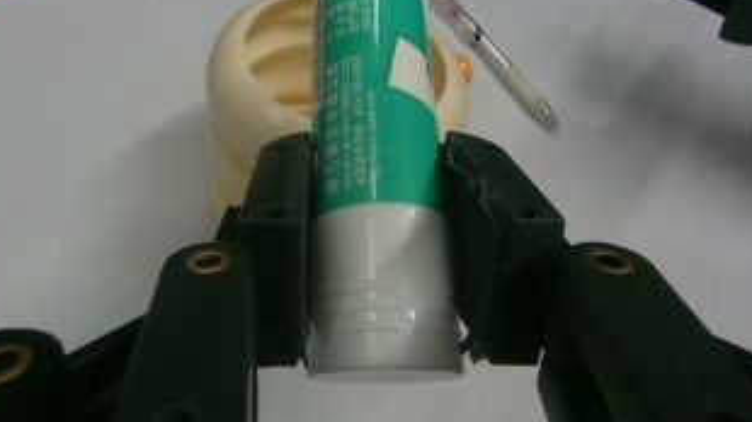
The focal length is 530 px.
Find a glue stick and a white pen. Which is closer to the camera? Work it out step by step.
Glue stick: at (382, 314), depth ≈ 7.9 cm
White pen: at (447, 8), depth ≈ 38.7 cm
Depths: 7.9 < 38.7
Closer to the camera: glue stick
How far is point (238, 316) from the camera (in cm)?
6.0
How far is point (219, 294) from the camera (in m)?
0.064
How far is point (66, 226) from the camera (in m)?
0.245
